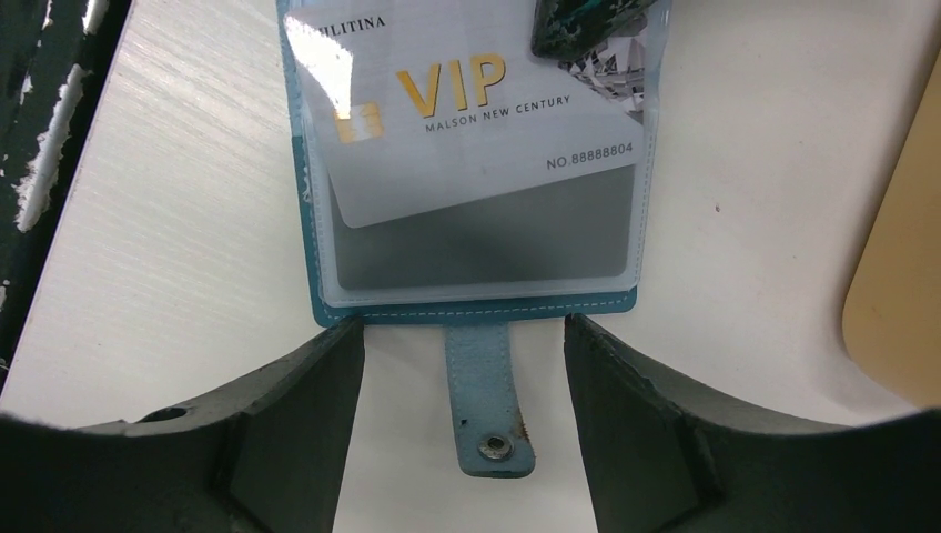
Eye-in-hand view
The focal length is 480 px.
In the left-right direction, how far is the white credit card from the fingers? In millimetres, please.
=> 2 mm to the left
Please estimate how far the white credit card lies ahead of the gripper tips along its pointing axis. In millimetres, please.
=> 29 mm
